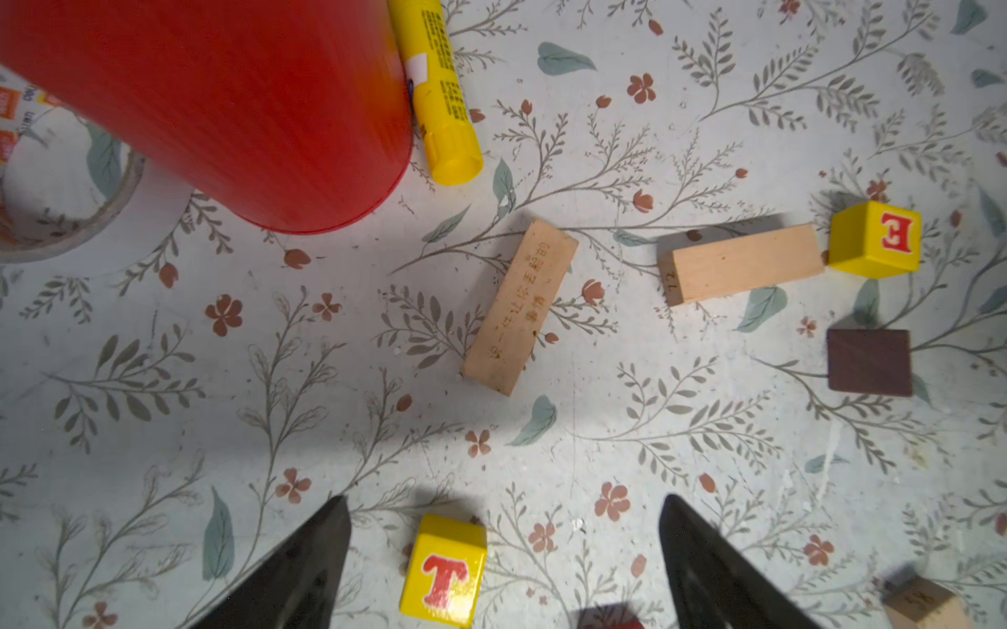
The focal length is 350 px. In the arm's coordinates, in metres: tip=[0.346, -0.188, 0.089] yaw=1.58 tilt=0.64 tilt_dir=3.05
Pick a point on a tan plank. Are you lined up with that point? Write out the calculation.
Tan plank: pixel (498, 355)
Where the gripper would land if lowered straight down: (488, 459)
Error right in the picture ≈ 0.003 m
Error up in the picture ≈ 0.044 m
Picture right, in the arm's axes = (cos(yaw), sin(yaw)) = (cos(1.58), sin(1.58)) = (-0.009, 1.000)
Picture up, in the arm's axes = (-sin(yaw), cos(yaw)) = (-1.000, -0.009)
Move = error right · picture right + error up · picture up = 0.003 · (-0.009, 1.000) + 0.044 · (-1.000, -0.009) = (-0.044, 0.003) m
New position = tip + move = (0.346, -0.188) + (-0.044, 0.003) = (0.302, -0.185) m
Distance to move = √((-0.044)² + 0.003²) = 0.044 m
Lined up (within 0.02 m)? 0.044 ≥ 0.02, so no
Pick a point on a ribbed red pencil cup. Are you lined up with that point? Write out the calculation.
Ribbed red pencil cup: pixel (256, 93)
Where the gripper would land if lowered straight down: (488, 459)
Error right in the picture ≈ -0.066 m
Error up in the picture ≈ 0.105 m
Picture right, in the arm's axes = (cos(yaw), sin(yaw)) = (cos(1.58), sin(1.58)) = (-0.009, 1.000)
Picture up, in the arm's axes = (-sin(yaw), cos(yaw)) = (-1.000, -0.009)
Move = error right · picture right + error up · picture up = -0.066 · (-0.009, 1.000) + 0.105 · (-1.000, -0.009) = (-0.104, -0.067) m
New position = tip + move = (0.346, -0.188) + (-0.104, -0.067) = (0.242, -0.255) m
Distance to move = √((-0.104)² + (-0.067)²) = 0.124 m
Lined up (within 0.02 m)? 0.124 ≥ 0.02, so no
